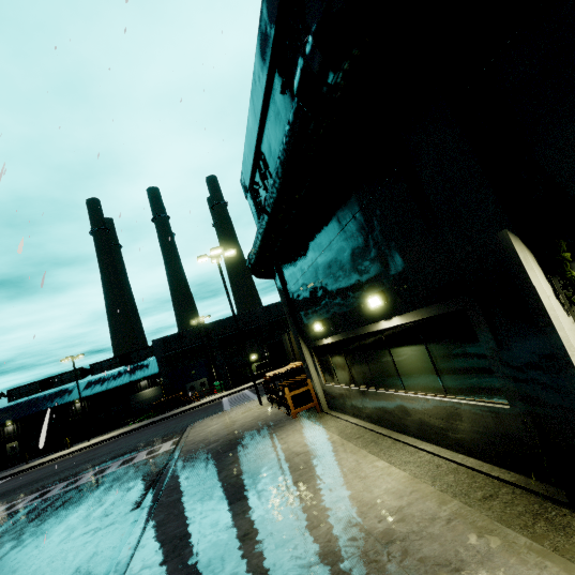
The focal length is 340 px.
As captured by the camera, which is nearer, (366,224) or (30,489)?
(366,224)

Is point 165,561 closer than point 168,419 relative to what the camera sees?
Yes

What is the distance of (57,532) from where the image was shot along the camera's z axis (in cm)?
1100

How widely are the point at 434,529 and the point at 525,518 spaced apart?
1088 millimetres

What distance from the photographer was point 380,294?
23.6ft

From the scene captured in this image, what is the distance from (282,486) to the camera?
7.60 meters

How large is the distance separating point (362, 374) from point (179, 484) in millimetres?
6323

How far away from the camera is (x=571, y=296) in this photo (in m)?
3.61

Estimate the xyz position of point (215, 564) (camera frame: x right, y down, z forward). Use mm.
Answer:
(-1094, 4223, 5505)

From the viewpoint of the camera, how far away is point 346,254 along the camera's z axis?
331 inches

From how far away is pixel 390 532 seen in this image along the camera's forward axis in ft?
15.6

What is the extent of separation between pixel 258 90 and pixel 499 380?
32.5ft

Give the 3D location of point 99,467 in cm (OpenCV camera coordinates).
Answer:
(-1113, 1056, 2097)

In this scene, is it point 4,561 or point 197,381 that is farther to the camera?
point 197,381

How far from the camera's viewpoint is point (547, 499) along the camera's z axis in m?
4.52

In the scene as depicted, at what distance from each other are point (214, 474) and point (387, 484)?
596cm

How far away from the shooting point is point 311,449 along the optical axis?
371 inches

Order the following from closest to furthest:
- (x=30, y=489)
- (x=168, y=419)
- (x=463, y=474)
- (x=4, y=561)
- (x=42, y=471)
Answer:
(x=463, y=474) < (x=4, y=561) < (x=30, y=489) < (x=42, y=471) < (x=168, y=419)

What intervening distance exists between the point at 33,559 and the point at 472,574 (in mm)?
11086

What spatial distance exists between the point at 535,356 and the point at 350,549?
3418mm

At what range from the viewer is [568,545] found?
3.75 meters

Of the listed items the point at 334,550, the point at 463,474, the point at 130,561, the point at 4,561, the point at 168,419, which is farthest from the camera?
the point at 168,419

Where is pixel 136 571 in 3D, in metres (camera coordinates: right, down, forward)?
(-2.59, 4.85, 6.19)
